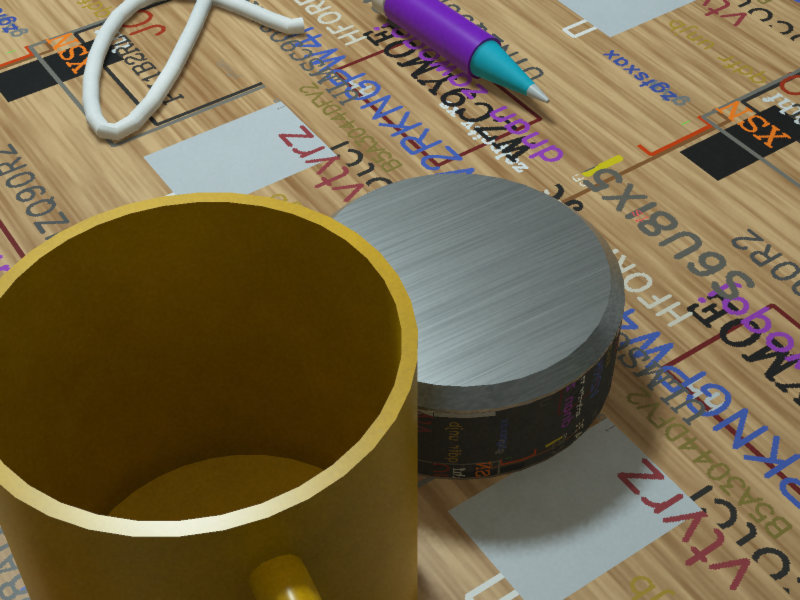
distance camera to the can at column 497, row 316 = 31.2 cm
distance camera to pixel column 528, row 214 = 33.8 cm
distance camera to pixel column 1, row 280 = 24.6 cm
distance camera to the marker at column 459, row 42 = 43.2 cm
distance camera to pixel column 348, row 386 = 28.7 cm
